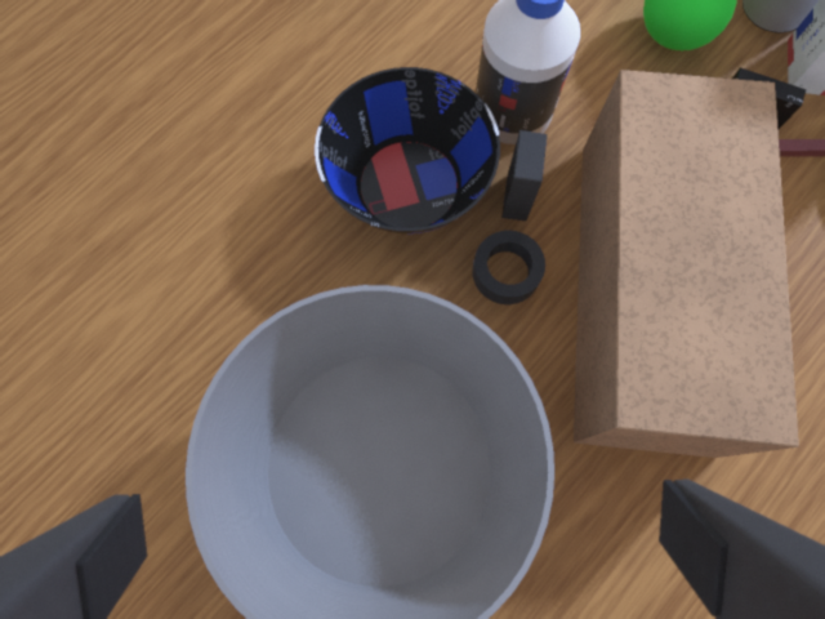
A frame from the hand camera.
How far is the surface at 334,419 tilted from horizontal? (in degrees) 0
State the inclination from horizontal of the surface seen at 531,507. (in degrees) 78
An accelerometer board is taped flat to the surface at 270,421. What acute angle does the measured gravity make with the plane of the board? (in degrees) 20
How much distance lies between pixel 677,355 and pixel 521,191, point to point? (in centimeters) 15.3
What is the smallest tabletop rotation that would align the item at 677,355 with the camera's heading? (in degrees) 8
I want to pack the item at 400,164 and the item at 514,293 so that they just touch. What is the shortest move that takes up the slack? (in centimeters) 2.5
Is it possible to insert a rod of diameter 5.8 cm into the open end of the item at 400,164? yes
